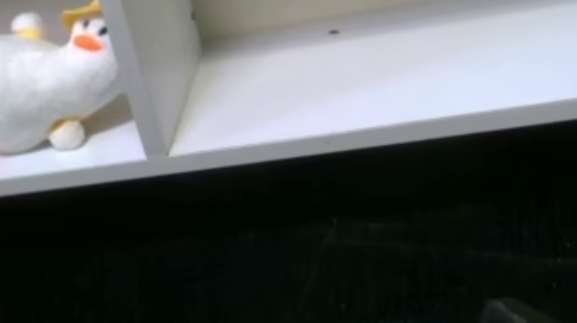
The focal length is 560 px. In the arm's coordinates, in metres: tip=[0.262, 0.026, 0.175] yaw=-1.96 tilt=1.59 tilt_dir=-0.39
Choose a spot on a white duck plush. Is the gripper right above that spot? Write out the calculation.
White duck plush: at (34, 85)
Where the gripper would land: below the picture
Error right in the picture ≈ -0.129 m
Error up in the picture ≈ 0.231 m
Picture right, in the arm's axes = (cos(yaw), sin(yaw)) = (cos(-1.96), sin(-1.96)) = (-0.379, -0.925)
Picture up, in the arm's axes = (-sin(yaw), cos(yaw)) = (0.925, -0.379)
Move = error right · picture right + error up · picture up = -0.129 · (-0.379, -0.925) + 0.231 · (0.925, -0.379) = (0.263, 0.032) m
New position = tip + move = (0.262, 0.026) + (0.263, 0.032) = (0.525, 0.058) m
Distance to move = √(0.263² + 0.032²) = 0.265 m
Lined up (within 0.02 m)? 0.265 ≥ 0.02, so no
